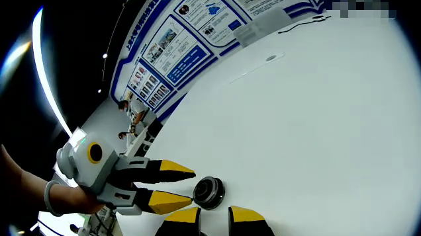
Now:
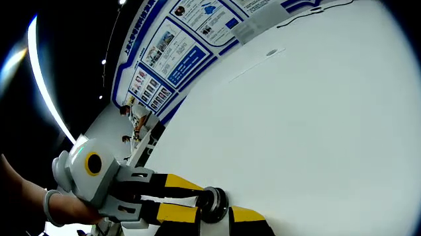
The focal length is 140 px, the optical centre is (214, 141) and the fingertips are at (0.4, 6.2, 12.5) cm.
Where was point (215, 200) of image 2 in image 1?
[213, 188]
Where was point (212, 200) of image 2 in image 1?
[210, 189]
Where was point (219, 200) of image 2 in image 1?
[217, 188]
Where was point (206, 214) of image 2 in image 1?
[206, 201]
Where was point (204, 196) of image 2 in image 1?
[204, 185]
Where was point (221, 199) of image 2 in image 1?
[218, 187]
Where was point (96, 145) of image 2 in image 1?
[98, 136]
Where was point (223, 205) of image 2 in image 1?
[220, 193]
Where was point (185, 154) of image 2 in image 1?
[185, 149]
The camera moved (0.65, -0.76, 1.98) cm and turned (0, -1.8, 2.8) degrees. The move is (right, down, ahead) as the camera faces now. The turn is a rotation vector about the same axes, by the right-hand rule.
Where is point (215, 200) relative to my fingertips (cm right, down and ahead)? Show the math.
Match in image 1: (213, 188)
Lens distortion: too large to triangulate
Estimated depth ≈ 14.0 cm
Right of the camera ≈ 0.1 cm
Down from the camera ≈ 6.2 cm
Offset = (right, down, depth) - fingertips = (0.1, 6.2, 14.0) - (0.4, 6.2, 12.5) = (-0.3, 0.0, 1.5) cm
Would the fingertips close on that exact spot? maybe
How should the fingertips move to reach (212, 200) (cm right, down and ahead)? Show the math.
Match in image 1: (210, 189)
Lens distortion: too large to triangulate
Estimated depth ≈ 14.1 cm
Right of the camera ≈ -0.3 cm
Down from the camera ≈ 6.3 cm
Offset = (right, down, depth) - fingertips = (-0.3, 6.3, 14.1) - (0.4, 6.2, 12.5) = (-0.7, 0.1, 1.6) cm
Would the fingertips close on that exact spot? no
